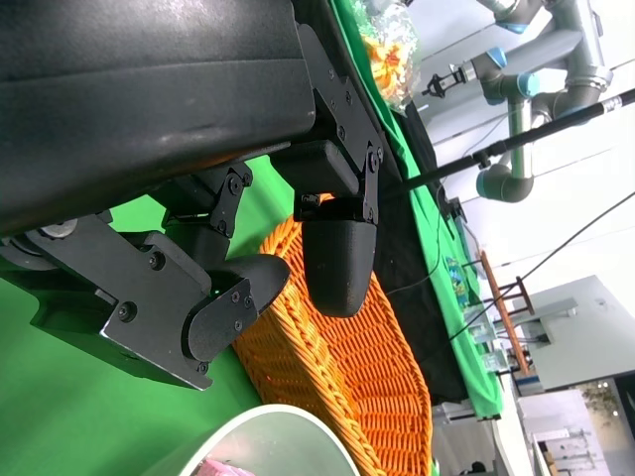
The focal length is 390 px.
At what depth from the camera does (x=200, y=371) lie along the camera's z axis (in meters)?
0.098

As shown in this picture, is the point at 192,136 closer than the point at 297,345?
Yes

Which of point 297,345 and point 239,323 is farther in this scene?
point 297,345

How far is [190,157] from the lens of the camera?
0.217 ft

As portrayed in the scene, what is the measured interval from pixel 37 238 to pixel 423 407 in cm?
45.0

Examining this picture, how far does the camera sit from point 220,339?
0.103m

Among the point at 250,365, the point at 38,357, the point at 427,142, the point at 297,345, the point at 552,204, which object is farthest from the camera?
the point at 552,204

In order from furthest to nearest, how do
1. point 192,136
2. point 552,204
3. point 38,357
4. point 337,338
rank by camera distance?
point 552,204 > point 337,338 > point 38,357 > point 192,136

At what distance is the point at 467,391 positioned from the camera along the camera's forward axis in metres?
1.010

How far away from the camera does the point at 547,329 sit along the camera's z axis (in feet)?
4.673

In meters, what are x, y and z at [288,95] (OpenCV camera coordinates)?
(-0.008, -0.031, 0.084)

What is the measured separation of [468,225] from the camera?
6.358 feet

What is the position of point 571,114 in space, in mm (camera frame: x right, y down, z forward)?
(489, -246, 759)

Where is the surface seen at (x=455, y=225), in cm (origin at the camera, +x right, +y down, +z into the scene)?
(53.2, -5.4, 157.7)

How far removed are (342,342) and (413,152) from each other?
0.825 meters

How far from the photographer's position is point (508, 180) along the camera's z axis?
55.77 inches

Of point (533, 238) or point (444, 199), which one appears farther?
point (533, 238)

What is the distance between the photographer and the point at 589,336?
1.297m

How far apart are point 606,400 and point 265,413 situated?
7003 millimetres

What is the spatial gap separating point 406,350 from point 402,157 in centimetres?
54.1

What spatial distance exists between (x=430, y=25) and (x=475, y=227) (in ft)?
3.133

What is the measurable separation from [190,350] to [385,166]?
32.02 inches

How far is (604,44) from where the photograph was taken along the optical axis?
1543 mm
